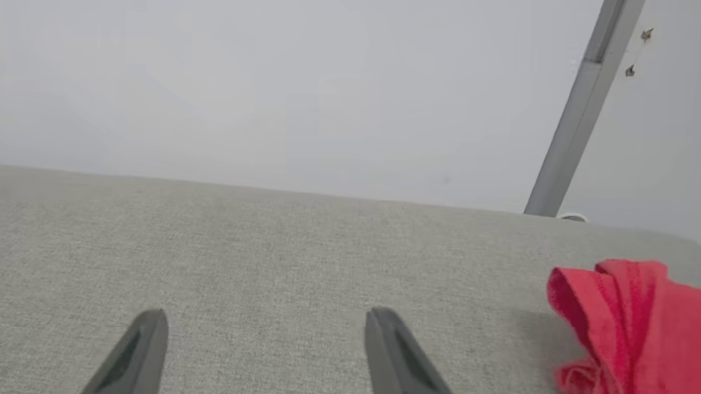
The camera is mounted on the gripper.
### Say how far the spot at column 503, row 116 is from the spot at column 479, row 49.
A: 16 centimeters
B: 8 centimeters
B

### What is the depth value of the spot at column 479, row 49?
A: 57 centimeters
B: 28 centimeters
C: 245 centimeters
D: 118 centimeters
A

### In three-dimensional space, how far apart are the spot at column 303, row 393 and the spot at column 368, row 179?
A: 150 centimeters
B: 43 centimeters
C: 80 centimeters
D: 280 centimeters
B

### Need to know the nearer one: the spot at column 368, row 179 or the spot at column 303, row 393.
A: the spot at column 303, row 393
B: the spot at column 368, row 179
A

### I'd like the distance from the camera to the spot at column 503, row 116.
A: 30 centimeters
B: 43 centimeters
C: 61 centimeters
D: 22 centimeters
C

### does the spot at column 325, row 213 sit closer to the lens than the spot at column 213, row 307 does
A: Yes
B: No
B

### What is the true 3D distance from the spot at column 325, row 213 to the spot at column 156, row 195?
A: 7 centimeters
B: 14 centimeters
B

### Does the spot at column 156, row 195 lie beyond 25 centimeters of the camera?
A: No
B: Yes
B

